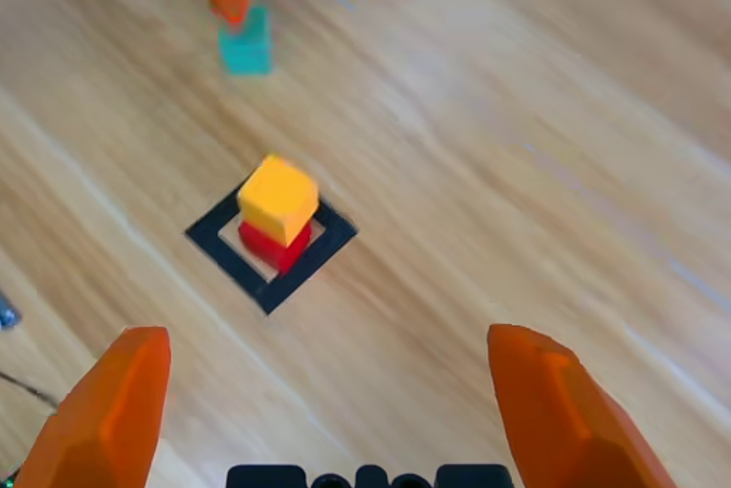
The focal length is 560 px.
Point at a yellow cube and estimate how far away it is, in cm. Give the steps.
Pixel: (277, 200)
Endpoints: (248, 179), (308, 219)
Apparent size = sqrt((308 - 248)^2 + (219 - 179)^2) = 72 px
Real size ≈ 5.1 cm
Depth = focal length * real size / apparent size = 560 * 5.1 / 72 = 39.7 cm
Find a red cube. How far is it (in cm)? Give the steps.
Pixel: (282, 256)
Endpoints: (246, 247), (306, 247)
Apparent size = 306 - 246 = 60 px
Real size ≈ 4.7 cm
Depth = focal length * real size / apparent size = 560 * 4.7 / 60 = 43.9 cm
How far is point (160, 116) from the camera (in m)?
0.49
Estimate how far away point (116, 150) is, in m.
0.48
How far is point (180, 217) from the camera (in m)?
0.46
